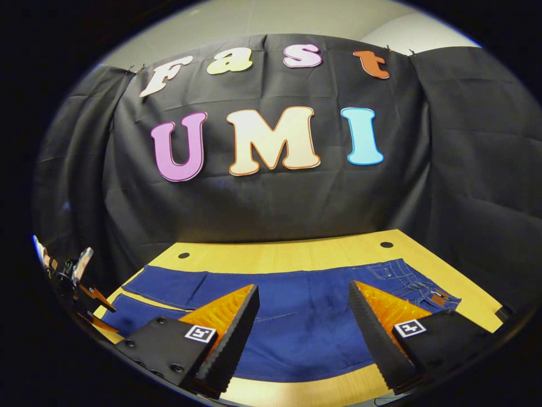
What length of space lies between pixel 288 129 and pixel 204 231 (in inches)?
25.49

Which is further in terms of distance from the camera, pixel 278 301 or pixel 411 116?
pixel 411 116

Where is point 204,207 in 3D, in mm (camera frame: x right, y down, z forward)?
(-309, 17, 796)

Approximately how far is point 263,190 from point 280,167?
0.135m

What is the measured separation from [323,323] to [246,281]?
0.889 ft

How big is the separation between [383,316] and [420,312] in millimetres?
27

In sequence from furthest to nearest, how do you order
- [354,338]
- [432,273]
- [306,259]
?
[306,259]
[432,273]
[354,338]

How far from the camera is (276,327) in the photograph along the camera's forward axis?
29.3 cm

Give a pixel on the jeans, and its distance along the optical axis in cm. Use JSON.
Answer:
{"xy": [301, 333], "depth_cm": 26.6}

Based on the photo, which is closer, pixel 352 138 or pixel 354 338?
pixel 354 338

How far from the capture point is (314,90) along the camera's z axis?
0.669 m

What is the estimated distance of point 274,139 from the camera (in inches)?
28.35

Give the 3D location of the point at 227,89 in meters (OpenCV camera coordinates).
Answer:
(-0.234, -0.601, 0.675)

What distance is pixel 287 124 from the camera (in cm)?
70.2

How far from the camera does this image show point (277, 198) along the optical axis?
77.4cm

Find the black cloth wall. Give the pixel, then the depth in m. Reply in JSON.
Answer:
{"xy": [290, 209], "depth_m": 0.781}

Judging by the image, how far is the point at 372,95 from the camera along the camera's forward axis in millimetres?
653

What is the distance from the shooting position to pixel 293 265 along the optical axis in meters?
0.576

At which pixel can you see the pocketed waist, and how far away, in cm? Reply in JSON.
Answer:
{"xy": [420, 282], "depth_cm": 29.8}

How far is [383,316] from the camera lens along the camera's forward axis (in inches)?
2.95
